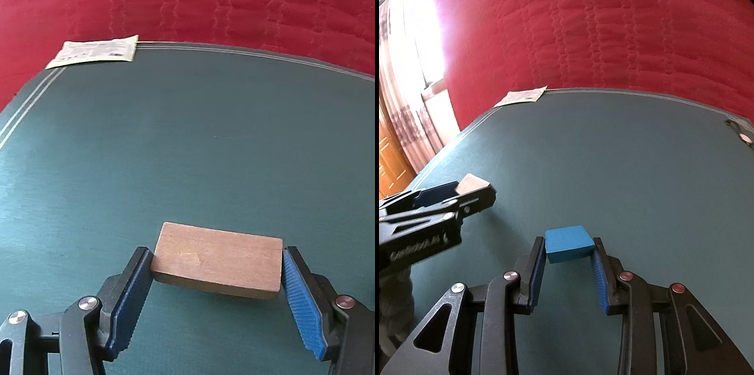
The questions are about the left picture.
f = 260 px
### How long is the flat brown wooden block located at (x=217, y=265), as best you can tell? Roughly is fine.
about 6cm

### how wide the flat brown wooden block located at (x=217, y=265) is? Roughly is fine.
about 3cm

### Who's closer to the camera, the green table located at (x=217, y=140) or the paper leaflet located at (x=95, y=51)?
the green table

